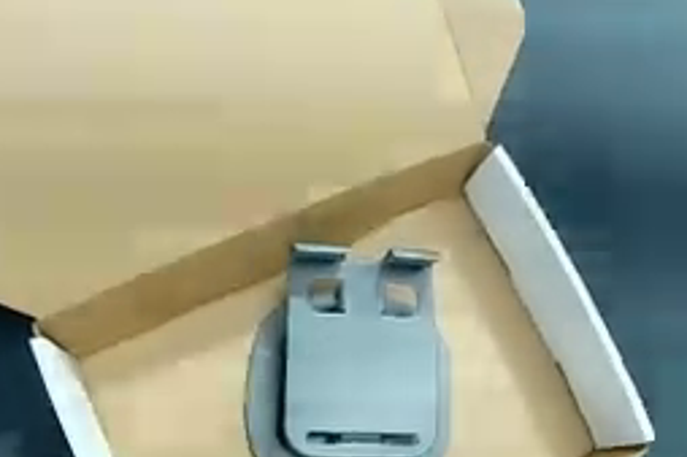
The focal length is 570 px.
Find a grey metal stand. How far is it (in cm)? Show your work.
Position in the image: (347, 382)
Edges: (250, 368), (447, 377)
Apparent size = sqrt((447 - 250)^2 + (377 - 368)^2) = 197 px
True size ≈ 7.6 cm
Depth = focal length * true size / apparent size = 570 * 7.6 / 197 = 22.0 cm
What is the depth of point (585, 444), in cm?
22.1
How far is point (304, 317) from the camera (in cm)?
21.0
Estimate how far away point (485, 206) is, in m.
0.234
